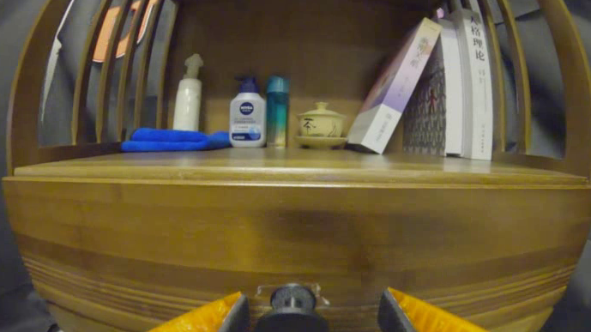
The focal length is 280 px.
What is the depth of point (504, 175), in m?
0.156
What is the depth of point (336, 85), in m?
0.473
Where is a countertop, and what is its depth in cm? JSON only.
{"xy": [289, 166], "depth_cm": 15.6}
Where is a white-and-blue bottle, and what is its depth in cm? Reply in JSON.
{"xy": [246, 117], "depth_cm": 43.9}
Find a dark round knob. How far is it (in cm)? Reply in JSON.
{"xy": [292, 320], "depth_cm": 11.7}
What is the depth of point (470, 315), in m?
0.164
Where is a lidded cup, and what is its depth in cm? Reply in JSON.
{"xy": [320, 123], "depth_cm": 41.1}
